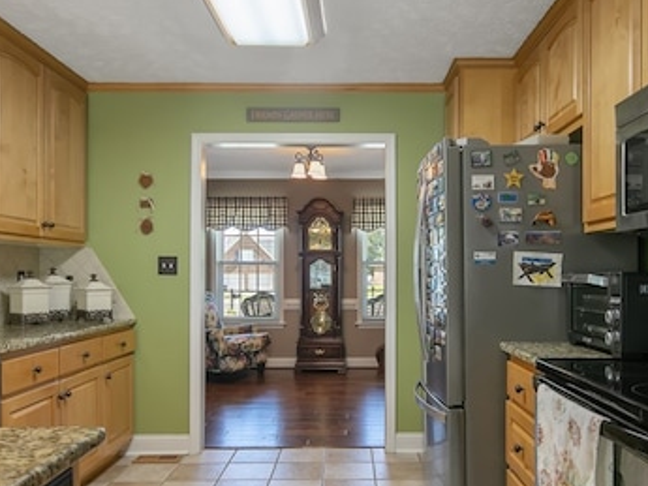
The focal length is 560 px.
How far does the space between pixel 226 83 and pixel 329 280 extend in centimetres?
350

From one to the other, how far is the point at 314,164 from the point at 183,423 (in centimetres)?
239

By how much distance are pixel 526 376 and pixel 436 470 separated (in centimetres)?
76

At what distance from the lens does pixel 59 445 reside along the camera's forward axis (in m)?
0.92

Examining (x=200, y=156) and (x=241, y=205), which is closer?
(x=200, y=156)

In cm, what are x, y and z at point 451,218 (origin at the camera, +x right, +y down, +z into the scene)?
(53, -10, 229)

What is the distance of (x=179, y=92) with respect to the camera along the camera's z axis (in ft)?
12.2

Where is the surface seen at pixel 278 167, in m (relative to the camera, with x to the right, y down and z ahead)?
(-0.51, -0.87, 6.67)

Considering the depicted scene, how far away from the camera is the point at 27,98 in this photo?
3.08m

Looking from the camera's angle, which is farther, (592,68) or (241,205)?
(241,205)

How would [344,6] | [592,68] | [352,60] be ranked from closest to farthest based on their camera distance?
[592,68] < [344,6] < [352,60]

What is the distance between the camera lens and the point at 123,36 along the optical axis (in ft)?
9.77

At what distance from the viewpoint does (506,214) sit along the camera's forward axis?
7.40ft

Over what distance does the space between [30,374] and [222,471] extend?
1244 mm

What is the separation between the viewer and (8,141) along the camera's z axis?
115 inches

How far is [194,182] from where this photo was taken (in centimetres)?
369

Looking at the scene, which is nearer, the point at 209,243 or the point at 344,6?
the point at 344,6

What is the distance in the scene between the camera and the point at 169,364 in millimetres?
3634

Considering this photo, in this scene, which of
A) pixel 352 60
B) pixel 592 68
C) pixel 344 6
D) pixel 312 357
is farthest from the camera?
pixel 312 357

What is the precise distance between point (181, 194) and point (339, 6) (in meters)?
1.69

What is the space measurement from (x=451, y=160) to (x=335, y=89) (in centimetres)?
156

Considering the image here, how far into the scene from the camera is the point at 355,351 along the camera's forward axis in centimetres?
693

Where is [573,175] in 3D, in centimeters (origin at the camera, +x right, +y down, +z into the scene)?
(103, -28, 226)
